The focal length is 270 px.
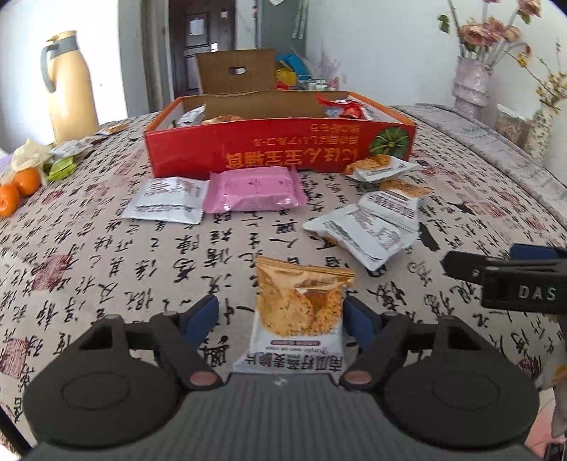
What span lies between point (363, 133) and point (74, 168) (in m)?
0.441

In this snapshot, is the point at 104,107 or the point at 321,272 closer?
the point at 321,272

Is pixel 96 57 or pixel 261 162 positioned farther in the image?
pixel 96 57

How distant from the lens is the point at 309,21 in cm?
217.6

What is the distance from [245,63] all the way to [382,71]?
0.787 meters

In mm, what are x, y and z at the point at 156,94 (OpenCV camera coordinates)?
(-1806, -2040, 3123)

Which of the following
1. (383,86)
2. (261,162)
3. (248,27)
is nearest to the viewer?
(261,162)

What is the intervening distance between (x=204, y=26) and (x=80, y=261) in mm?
4850

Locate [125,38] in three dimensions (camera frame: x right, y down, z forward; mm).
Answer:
(-1621, -2049, 1798)

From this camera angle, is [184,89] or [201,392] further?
[184,89]

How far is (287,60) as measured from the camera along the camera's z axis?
2.291m

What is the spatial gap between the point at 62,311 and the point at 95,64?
2.893 metres

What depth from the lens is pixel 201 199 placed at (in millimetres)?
246

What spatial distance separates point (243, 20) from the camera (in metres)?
3.327

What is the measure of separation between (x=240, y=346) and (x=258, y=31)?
10.493 feet

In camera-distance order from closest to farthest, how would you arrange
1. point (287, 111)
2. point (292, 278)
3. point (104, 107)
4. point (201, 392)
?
point (201, 392), point (292, 278), point (287, 111), point (104, 107)

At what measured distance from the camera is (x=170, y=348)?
0.232 ft

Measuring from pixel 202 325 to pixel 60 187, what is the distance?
37.9 centimetres

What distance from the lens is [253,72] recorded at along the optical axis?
1.082 metres

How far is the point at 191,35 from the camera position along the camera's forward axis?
3.341 m

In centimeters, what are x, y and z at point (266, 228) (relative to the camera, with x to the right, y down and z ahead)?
(-1.3, -0.7, 22.6)

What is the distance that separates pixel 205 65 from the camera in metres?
0.973

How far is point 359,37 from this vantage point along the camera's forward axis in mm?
1366
